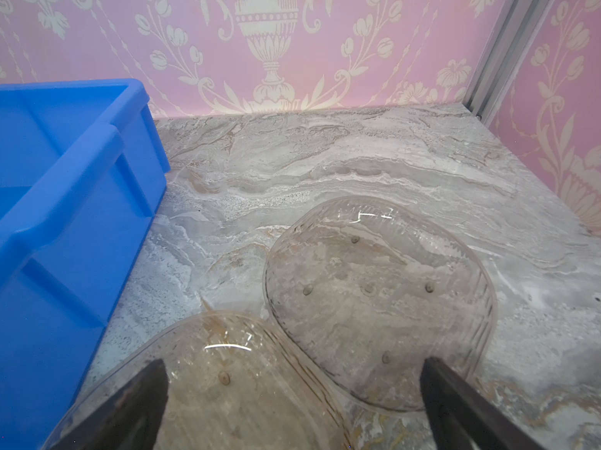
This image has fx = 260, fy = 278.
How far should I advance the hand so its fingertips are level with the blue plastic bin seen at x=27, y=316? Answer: Roughly 0.030 m.
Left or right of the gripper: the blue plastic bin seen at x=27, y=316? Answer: Pretty sure it's left.
